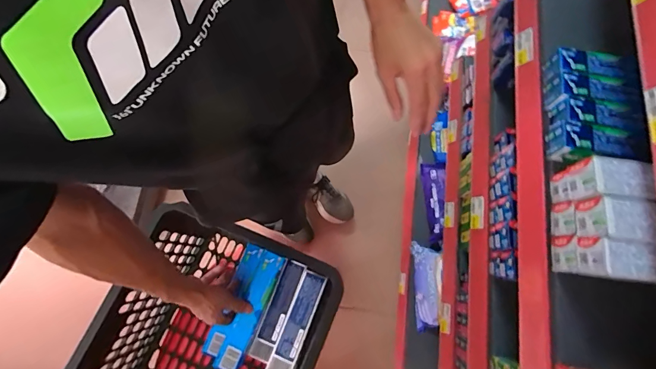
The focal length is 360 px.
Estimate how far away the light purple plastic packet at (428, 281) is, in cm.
106.6
